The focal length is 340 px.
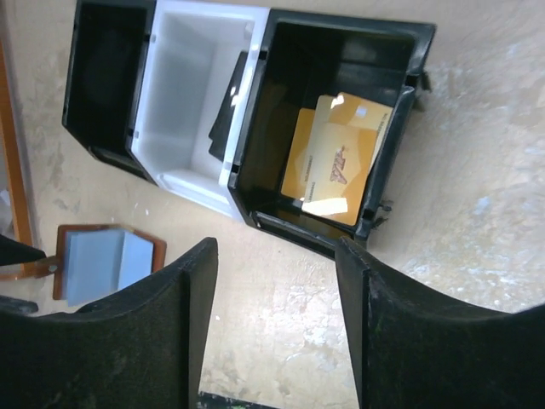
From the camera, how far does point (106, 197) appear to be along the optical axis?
1.553ft

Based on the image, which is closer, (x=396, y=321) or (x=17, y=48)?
(x=396, y=321)

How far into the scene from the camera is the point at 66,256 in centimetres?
39.5

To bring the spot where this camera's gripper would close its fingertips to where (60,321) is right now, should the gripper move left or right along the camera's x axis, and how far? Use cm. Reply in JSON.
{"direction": "left", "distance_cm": 2.8}

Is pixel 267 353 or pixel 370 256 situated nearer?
pixel 370 256

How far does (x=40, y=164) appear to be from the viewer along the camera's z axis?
545mm

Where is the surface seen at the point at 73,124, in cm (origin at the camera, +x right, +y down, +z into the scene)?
(-23.6, -9.7, 38.1)

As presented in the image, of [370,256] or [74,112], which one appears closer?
[370,256]

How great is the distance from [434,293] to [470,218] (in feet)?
0.706

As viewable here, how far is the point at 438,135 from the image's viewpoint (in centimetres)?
27.3

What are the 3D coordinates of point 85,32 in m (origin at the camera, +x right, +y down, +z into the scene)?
(-0.210, -0.192, 0.359)

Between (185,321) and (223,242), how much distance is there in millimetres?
286

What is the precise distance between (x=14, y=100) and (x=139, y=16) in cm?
38.3

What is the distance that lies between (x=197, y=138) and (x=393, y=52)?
22.7cm

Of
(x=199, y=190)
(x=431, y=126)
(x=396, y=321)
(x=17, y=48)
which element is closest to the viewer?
(x=396, y=321)

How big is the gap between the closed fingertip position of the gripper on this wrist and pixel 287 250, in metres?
0.197

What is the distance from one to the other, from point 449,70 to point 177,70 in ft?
0.814

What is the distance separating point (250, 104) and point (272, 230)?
0.367 feet

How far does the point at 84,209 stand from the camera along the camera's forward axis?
49.9 cm

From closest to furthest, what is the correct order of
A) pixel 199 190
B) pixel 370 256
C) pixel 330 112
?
pixel 370 256 < pixel 330 112 < pixel 199 190

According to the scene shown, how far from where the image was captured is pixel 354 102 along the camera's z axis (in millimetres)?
294

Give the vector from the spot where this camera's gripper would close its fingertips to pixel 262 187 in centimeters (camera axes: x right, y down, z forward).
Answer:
(-1.3, -3.6, 16.0)

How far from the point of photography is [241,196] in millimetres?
283

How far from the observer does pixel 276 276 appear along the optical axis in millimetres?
353

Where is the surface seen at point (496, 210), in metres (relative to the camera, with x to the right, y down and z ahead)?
(0.170, 0.001, 0.258)

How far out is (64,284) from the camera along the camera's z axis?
1.321ft

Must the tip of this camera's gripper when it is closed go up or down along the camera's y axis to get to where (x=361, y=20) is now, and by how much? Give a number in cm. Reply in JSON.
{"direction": "up", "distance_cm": 14.0}
